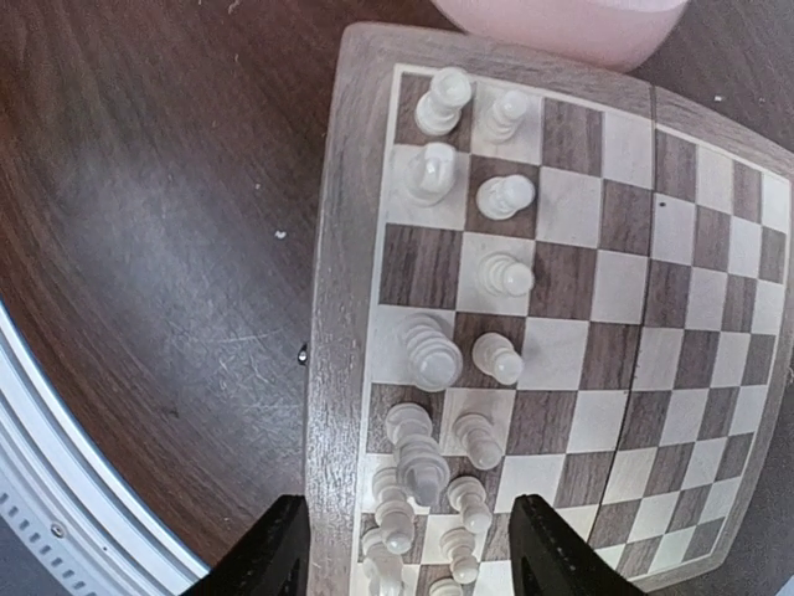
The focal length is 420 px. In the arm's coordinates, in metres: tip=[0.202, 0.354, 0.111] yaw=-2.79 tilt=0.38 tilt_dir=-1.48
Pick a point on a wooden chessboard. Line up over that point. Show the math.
Wooden chessboard: at (651, 329)
Where the gripper would land: (399, 469)
Gap right in the picture ≈ 0.120 m
Gap up in the picture ≈ 0.034 m
Picture right, in the arm's axes = (cos(yaw), sin(yaw)) = (cos(-2.79), sin(-2.79)) = (-0.939, -0.344)
Picture up, in the arm's axes = (-sin(yaw), cos(yaw)) = (0.344, -0.939)
Move = gap right × picture right + gap up × picture up = 0.120 × (-0.939, -0.344) + 0.034 × (0.344, -0.939) = (-0.101, -0.073) m
Goal = tip + move = (0.202, 0.354) + (-0.101, -0.073) = (0.101, 0.281) m
Distance to move = √((-0.101)² + (-0.073)²) = 0.125 m
Lined up already (within 0.02 m)? 0.125 ≥ 0.02, so no
